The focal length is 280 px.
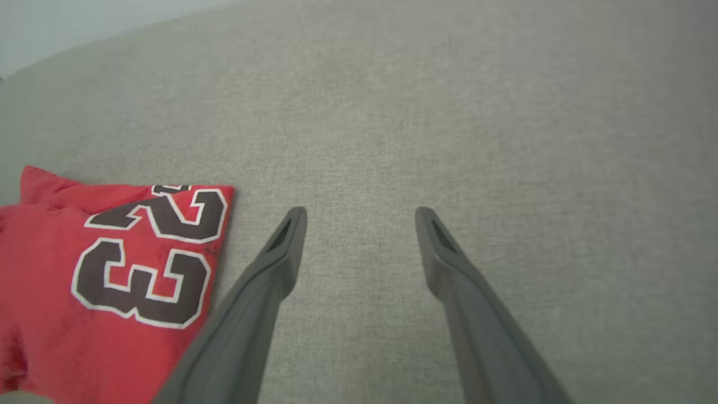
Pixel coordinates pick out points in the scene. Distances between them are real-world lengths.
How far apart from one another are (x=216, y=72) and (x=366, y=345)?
0.292 m

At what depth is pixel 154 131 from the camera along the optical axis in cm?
25.2

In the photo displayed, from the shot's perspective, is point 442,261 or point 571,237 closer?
point 442,261

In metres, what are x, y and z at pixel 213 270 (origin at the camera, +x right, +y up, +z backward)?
(-0.094, -0.047, -0.177)

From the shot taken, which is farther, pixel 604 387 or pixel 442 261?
pixel 604 387

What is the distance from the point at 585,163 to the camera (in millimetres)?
170

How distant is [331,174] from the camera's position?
195mm

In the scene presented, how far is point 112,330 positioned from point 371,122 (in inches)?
8.40

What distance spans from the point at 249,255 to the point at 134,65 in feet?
1.089

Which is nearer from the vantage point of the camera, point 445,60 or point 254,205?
point 254,205

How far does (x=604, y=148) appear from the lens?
6.77 inches

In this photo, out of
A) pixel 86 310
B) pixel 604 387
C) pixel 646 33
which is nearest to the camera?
pixel 604 387

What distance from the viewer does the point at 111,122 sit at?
0.276m

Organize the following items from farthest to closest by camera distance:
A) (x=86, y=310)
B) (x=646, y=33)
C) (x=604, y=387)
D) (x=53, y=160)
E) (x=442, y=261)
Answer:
1. (x=53, y=160)
2. (x=646, y=33)
3. (x=86, y=310)
4. (x=604, y=387)
5. (x=442, y=261)

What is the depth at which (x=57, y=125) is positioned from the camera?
299 mm

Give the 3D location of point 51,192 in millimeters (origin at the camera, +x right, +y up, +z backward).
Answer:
(-252, 6, -212)

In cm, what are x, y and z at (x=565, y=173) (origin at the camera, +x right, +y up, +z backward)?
(13.0, 1.7, -16.9)

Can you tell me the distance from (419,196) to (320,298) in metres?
0.089

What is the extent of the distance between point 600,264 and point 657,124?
0.112m

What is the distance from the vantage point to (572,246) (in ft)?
0.500

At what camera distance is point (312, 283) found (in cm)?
16.9

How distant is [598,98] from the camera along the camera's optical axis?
0.618 ft
